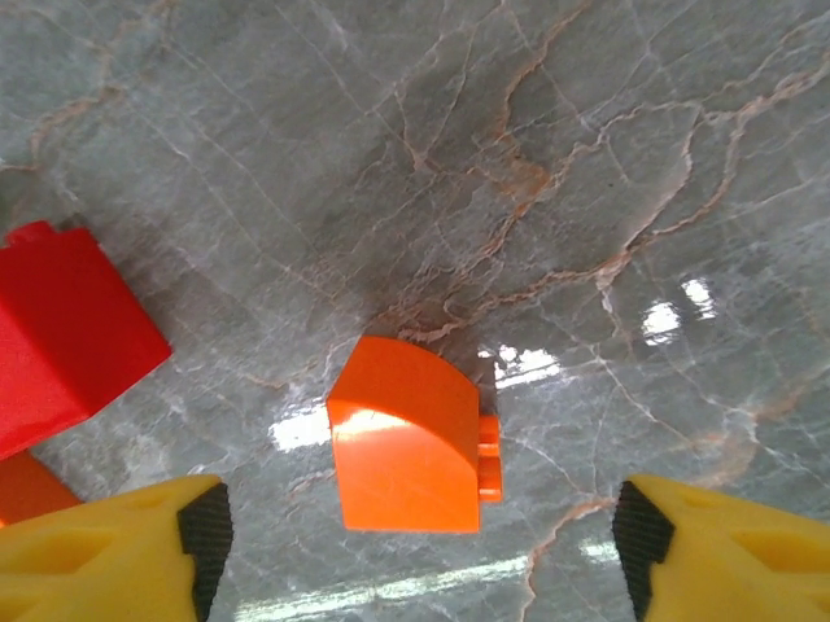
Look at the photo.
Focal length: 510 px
Question: In the image, which direction should the orange curved lego seen at (x=410, y=434) be nudged to increase its distance from the red cube seen at (x=59, y=331), right or left?
Answer: Right

Question: If the image is given a quarter turn counterclockwise, would the red cube seen at (x=59, y=331) end up above or below the orange curved lego seen at (x=410, y=434)?
Answer: Below

